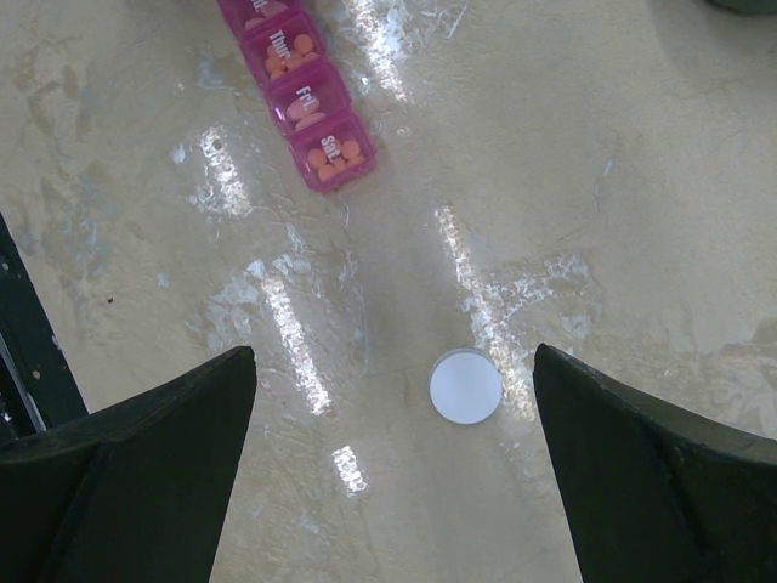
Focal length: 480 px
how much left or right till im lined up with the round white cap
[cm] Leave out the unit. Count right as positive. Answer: +3.8
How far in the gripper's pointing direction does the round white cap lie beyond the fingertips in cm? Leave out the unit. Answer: 4.5
